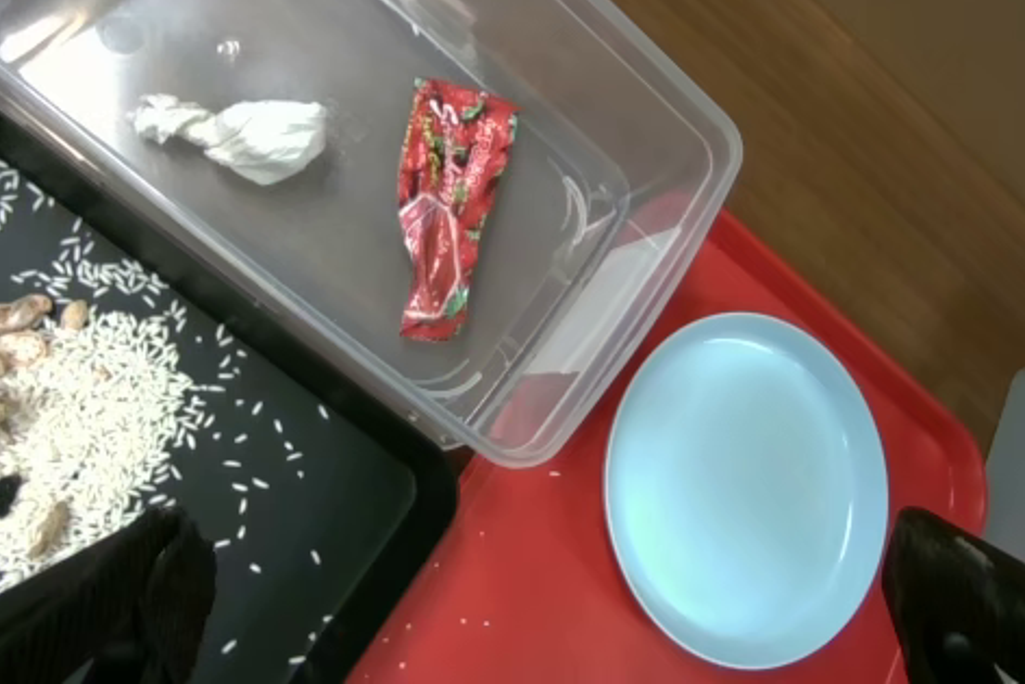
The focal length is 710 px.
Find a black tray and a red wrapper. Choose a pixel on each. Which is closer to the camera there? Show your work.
Black tray: pixel (365, 511), depth ≈ 31.8 cm
Red wrapper: pixel (463, 127), depth ≈ 36.3 cm
Depths: 31.8 < 36.3
Answer: black tray
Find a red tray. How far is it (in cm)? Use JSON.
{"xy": [520, 615], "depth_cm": 33.5}
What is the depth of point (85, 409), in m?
0.285
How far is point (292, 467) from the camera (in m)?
0.311
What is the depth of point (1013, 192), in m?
0.545
